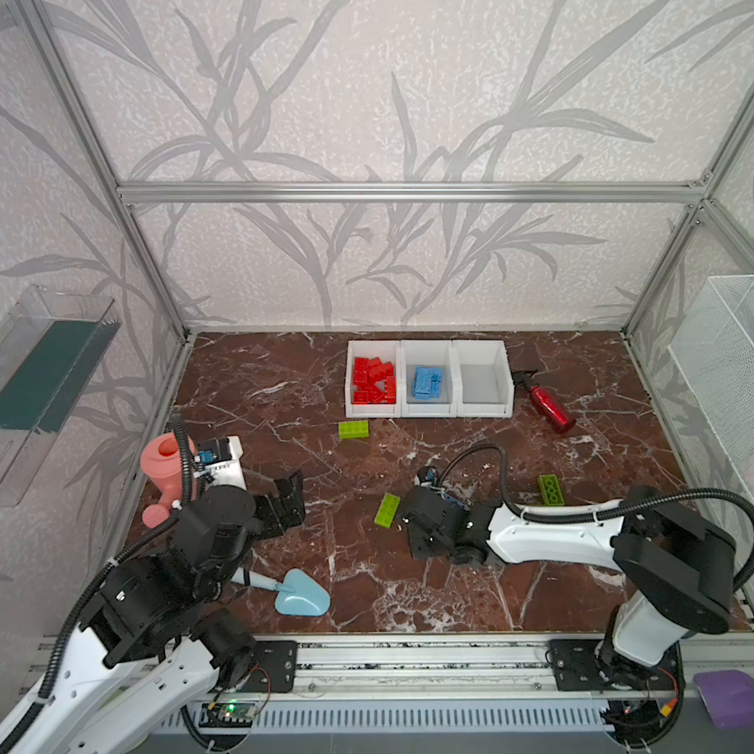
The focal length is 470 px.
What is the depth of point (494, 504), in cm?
63.6
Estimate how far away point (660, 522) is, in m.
0.51
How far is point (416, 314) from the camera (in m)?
1.24
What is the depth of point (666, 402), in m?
1.14
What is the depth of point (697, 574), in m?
0.45
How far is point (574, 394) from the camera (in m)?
1.10
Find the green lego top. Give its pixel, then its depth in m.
(347, 430), 1.018 m
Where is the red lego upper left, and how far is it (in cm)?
(377, 385), 109.3 cm
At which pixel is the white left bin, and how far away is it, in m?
(383, 350), 1.106 m
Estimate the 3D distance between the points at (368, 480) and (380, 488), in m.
0.03
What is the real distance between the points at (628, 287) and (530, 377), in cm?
36.0
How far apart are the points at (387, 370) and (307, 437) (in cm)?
24.1
